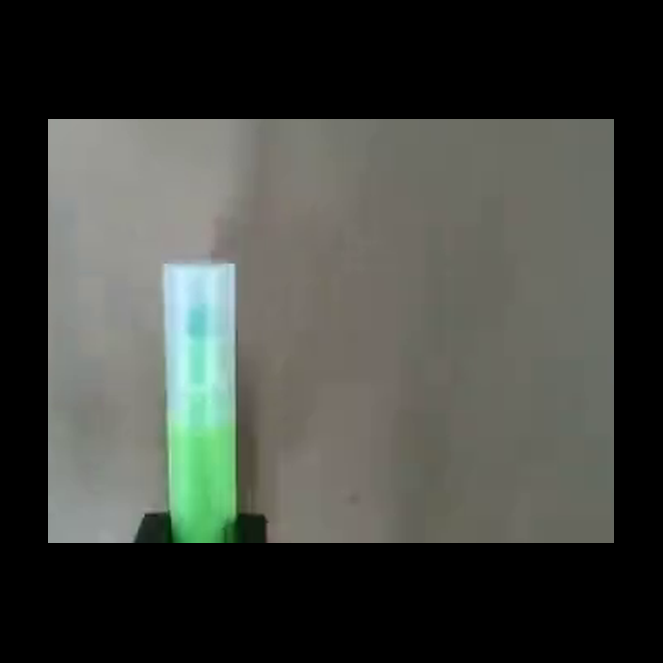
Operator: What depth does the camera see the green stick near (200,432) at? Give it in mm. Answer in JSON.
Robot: {"estimate_mm": 144}
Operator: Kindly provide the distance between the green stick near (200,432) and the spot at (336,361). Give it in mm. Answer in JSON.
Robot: {"estimate_mm": 61}
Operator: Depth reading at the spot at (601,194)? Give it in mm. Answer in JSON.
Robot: {"estimate_mm": 198}
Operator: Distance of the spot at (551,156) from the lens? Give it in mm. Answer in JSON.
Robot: {"estimate_mm": 194}
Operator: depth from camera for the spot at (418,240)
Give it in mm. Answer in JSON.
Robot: {"estimate_mm": 192}
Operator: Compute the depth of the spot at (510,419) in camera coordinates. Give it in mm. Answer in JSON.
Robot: {"estimate_mm": 205}
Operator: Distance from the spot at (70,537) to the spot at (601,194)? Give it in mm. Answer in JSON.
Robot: {"estimate_mm": 189}
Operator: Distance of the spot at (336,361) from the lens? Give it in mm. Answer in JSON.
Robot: {"estimate_mm": 194}
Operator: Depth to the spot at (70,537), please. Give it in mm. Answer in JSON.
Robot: {"estimate_mm": 190}
